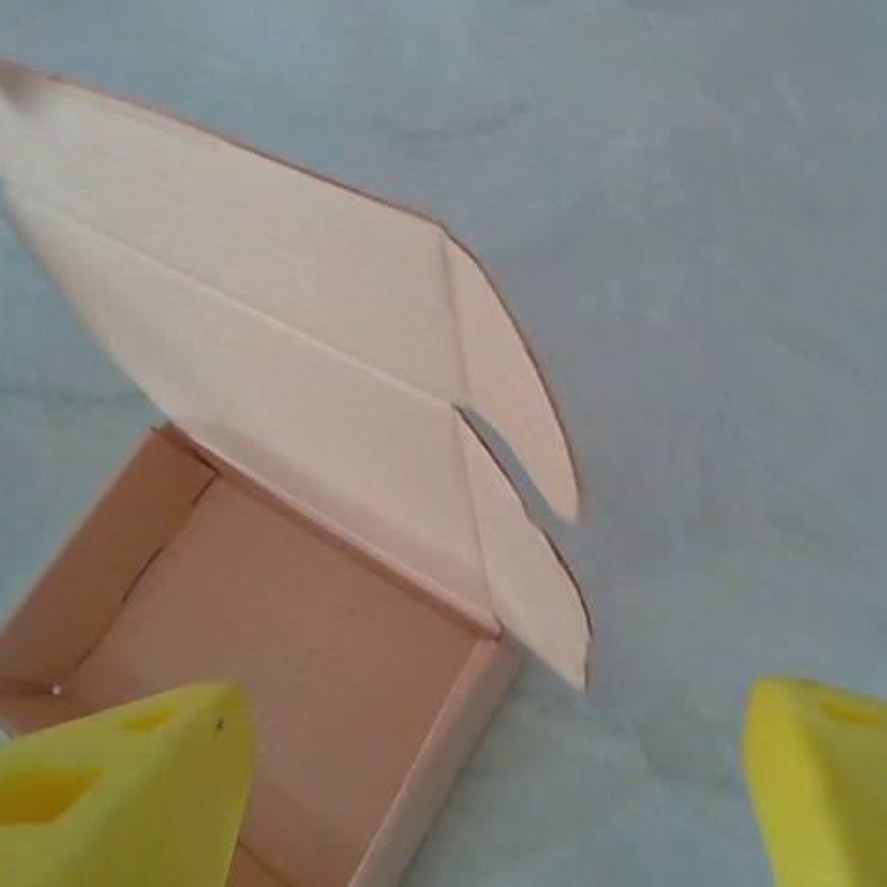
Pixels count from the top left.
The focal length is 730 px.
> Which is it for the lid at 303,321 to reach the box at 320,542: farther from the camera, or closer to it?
farther
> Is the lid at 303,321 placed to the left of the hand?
yes
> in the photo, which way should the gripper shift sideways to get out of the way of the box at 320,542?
right
